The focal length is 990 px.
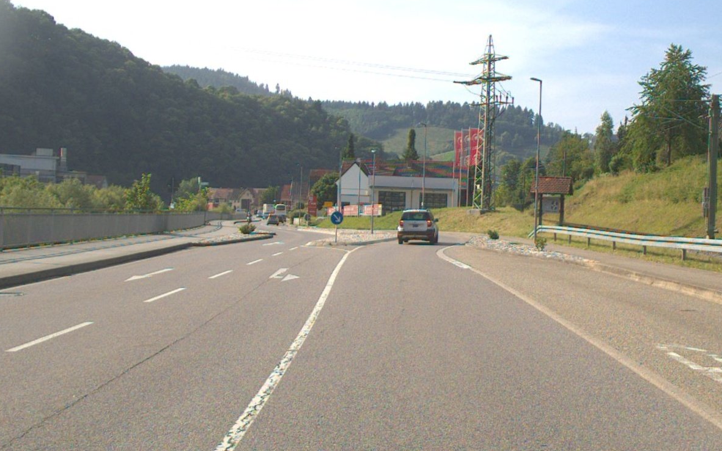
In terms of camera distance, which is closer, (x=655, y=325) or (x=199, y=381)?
(x=199, y=381)

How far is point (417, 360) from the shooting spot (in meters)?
10.1

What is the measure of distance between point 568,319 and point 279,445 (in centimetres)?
769

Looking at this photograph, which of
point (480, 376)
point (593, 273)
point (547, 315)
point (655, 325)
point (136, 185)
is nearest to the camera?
point (480, 376)

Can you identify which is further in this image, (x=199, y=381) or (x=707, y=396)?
(x=199, y=381)

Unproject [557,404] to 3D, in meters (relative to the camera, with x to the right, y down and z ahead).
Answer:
(1.59, 1.38, 7.90)

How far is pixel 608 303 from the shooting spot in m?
15.9

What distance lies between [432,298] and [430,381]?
7.96 meters

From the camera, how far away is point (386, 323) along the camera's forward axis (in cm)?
1338

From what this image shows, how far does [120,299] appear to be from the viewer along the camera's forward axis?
1689cm

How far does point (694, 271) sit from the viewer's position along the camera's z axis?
21676 millimetres

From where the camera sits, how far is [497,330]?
12649mm

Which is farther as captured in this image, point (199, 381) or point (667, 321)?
point (667, 321)

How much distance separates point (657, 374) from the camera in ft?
29.4

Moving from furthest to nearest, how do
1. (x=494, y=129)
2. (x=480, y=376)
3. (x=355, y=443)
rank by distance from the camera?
(x=494, y=129) → (x=480, y=376) → (x=355, y=443)

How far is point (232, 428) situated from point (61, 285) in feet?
45.4

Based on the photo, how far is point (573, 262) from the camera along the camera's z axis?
27.5 meters

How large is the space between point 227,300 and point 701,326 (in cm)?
770

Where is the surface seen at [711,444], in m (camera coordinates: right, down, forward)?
(2.36, 1.41, 6.50)

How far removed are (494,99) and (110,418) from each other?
2805 inches

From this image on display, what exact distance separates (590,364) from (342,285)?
33.4ft

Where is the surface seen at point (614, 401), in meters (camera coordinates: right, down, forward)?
(2.09, 1.38, 8.01)

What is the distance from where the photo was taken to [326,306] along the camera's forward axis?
1563 cm
